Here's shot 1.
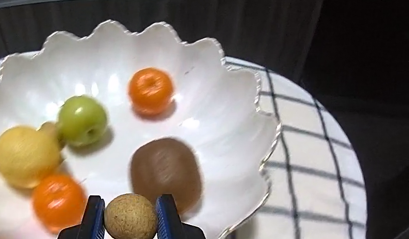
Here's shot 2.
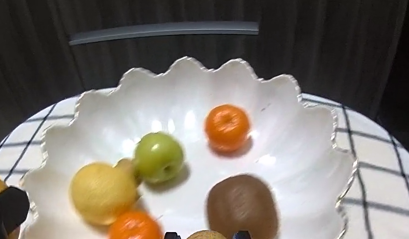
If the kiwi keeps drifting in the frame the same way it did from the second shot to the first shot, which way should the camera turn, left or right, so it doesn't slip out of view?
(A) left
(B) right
A
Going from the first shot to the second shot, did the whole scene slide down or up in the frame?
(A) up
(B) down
B
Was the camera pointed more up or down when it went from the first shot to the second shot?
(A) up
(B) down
A
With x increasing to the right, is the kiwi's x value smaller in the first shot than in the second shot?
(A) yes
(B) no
A
